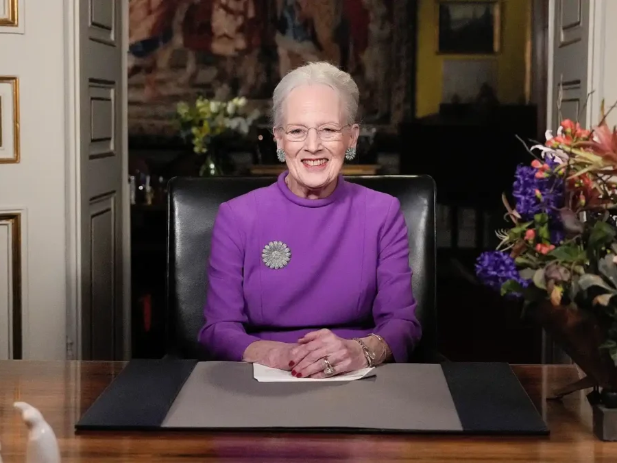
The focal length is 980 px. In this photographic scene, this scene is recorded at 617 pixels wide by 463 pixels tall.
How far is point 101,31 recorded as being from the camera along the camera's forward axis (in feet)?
10.7

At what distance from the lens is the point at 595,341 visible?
1279mm

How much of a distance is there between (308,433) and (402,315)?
30.6 inches

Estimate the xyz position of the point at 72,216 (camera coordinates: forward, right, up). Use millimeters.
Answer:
(3042, -728, 47)

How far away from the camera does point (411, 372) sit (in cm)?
158

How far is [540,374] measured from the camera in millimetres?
1630

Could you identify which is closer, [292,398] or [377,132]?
[292,398]

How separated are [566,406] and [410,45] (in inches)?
193

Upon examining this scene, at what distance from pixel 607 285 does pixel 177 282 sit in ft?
3.76

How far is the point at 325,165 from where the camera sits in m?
2.07

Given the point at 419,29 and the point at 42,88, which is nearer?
the point at 42,88

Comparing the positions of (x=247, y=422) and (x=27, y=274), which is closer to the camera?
(x=247, y=422)

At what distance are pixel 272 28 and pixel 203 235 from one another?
12.9 ft

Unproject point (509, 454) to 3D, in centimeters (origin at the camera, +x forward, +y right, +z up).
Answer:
(124, 25, -28)

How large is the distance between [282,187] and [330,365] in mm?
641

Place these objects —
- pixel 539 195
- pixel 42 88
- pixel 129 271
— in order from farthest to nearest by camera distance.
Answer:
pixel 129 271 > pixel 42 88 > pixel 539 195

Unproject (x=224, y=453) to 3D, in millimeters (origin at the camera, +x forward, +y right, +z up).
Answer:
(1231, -105, -277)

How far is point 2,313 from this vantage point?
3020mm

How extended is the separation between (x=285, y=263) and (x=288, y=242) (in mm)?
49

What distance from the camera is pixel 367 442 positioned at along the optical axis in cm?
127

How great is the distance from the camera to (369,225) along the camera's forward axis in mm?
2124

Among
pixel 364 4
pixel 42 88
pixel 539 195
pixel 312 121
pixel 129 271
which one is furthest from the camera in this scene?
pixel 364 4

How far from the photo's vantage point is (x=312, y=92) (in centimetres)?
204
